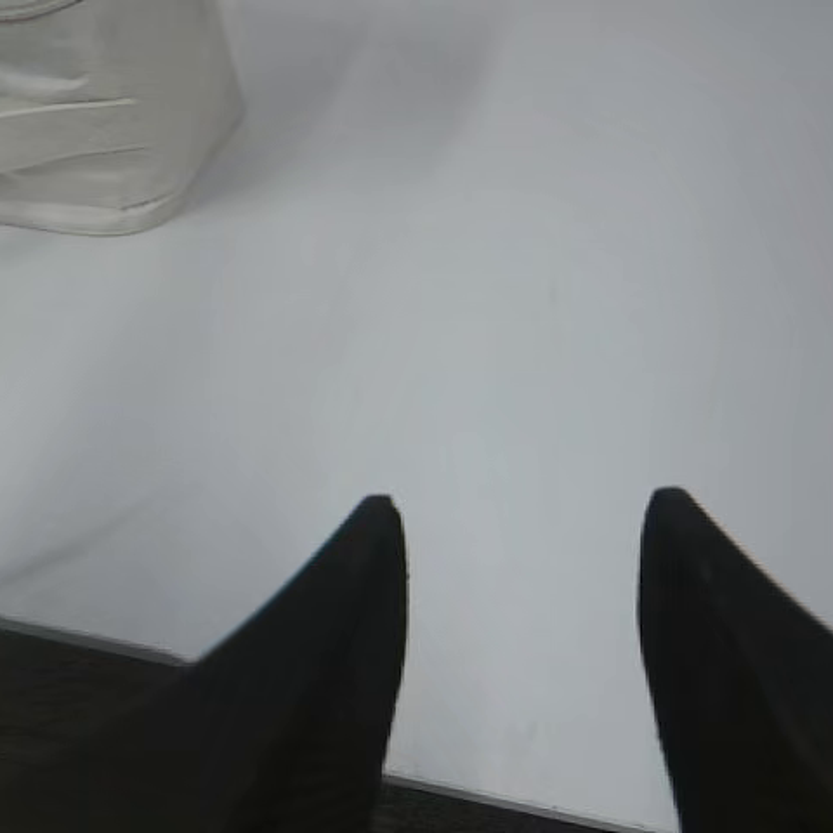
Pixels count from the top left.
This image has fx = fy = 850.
Query: How far forward until the jaws are level with the bag seen at x=99, y=131?
(A) 13 centimetres
(B) 28 centimetres
(C) 19 centimetres
Result: B
Query: How far left or right should I steer the arm to line up with the bag seen at x=99, y=131?
(A) 18 centimetres to the right
(B) 18 centimetres to the left
Result: B
